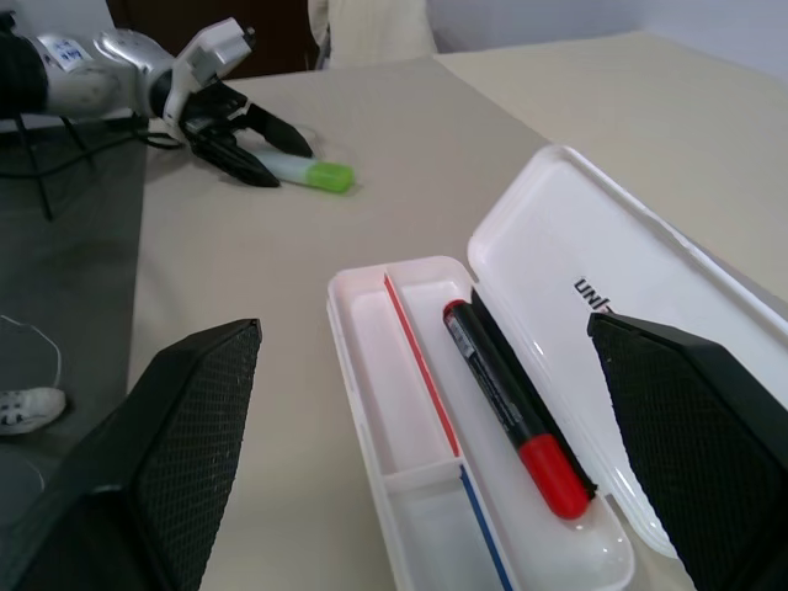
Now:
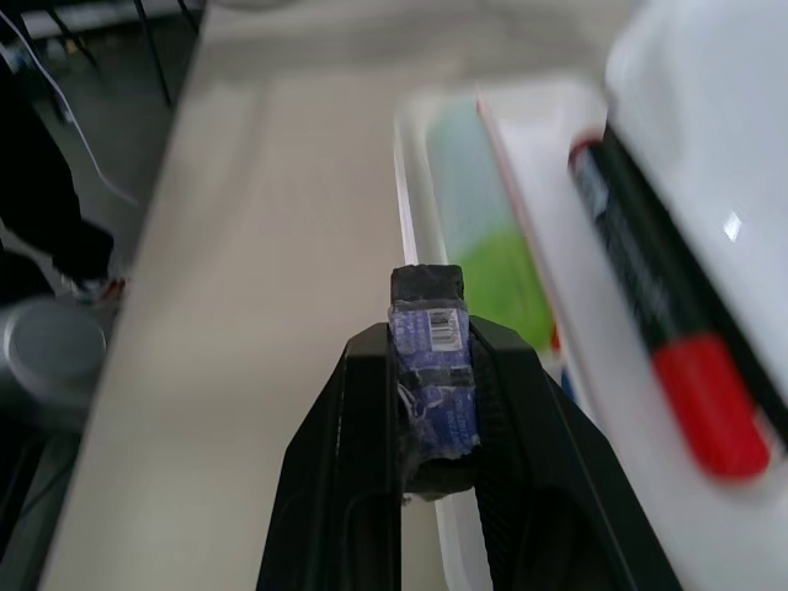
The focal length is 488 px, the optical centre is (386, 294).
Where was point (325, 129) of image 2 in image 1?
[274, 287]
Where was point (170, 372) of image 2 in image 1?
hidden
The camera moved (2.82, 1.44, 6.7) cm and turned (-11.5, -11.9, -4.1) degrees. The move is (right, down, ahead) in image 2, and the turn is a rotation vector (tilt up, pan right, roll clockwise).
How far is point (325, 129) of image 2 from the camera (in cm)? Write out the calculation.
Match in image 1: (274, 287)
Lens distortion: small
Corrected for the turn = (274, 287) rotated by (11.5, 11.9, 4.1) degrees = (380, 184)
Disparity in x = 380 - 325 = 55 px
Pixels from centre = 380 - 386 = -6 px
Depth = (focal length * move right - pixels from centre * move ahead) / disparity = (488 * 2.82 - (-6) * 6.7) / 55 = (1376.16 - (-40.2)) / 55 = 1416.36 / 55 = 25.8 cm
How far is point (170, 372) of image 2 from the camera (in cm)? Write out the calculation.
Match in image 1: hidden, so can't triangulate
Depth by eye ≈ 17.8 cm
